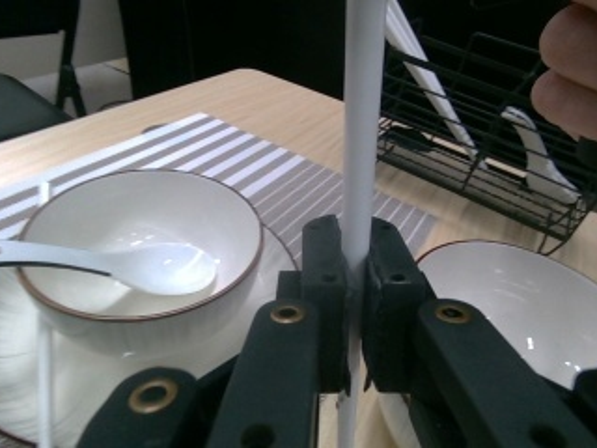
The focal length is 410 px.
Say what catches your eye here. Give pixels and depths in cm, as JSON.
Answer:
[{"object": "white chopstick", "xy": [362, 140], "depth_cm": 7.5}, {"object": "spoon", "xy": [99, 264], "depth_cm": 20.5}, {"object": "bowl", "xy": [140, 243], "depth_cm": 24.8}]

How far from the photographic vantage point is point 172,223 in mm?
257

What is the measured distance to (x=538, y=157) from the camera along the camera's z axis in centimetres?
33.8

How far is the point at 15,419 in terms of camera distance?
0.580 ft

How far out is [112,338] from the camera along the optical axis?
0.562ft

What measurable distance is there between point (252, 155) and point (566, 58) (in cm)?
32.5

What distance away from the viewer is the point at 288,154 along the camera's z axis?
17.40 inches

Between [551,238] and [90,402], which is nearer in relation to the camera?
[90,402]

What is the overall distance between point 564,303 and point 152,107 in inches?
17.79

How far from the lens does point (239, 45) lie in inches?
52.80

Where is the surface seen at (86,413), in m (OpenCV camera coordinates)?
(-0.105, 0.094, 0.202)

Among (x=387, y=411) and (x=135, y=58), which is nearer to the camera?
(x=387, y=411)

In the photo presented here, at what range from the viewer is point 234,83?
578 mm

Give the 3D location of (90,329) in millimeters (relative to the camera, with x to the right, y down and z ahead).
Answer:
(-85, 43, 167)

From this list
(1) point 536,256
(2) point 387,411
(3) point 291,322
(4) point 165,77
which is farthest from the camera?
(4) point 165,77

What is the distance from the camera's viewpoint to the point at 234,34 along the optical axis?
1332 millimetres

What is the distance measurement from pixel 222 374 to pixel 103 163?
0.36 metres

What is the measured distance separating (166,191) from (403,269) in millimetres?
203
